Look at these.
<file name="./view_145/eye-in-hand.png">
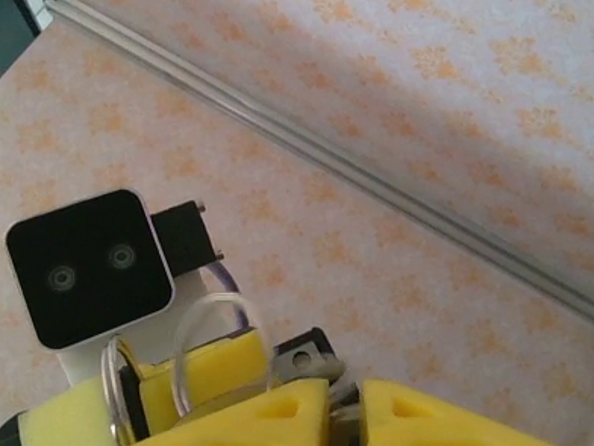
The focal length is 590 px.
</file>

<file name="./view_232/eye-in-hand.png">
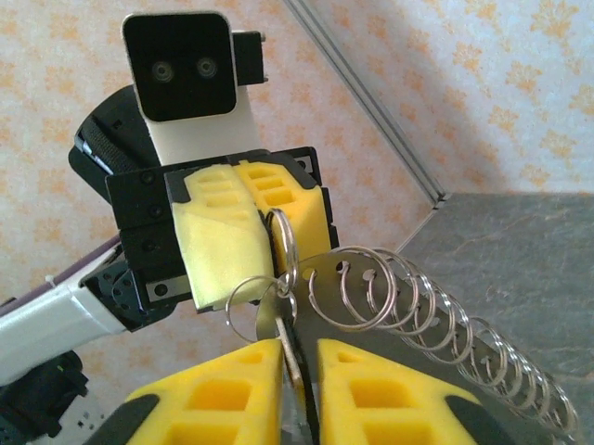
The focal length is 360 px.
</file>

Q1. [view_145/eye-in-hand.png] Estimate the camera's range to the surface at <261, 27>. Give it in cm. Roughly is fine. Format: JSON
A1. {"value_cm": 69}

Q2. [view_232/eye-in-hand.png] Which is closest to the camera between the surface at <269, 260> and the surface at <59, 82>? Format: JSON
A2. {"value": "surface at <269, 260>"}

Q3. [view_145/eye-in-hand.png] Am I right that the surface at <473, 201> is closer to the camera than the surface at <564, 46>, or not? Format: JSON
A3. {"value": false}

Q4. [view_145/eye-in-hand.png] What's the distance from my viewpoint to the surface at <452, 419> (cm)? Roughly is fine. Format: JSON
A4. {"value_cm": 8}

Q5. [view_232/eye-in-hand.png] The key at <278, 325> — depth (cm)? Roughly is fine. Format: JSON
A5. {"value_cm": 10}

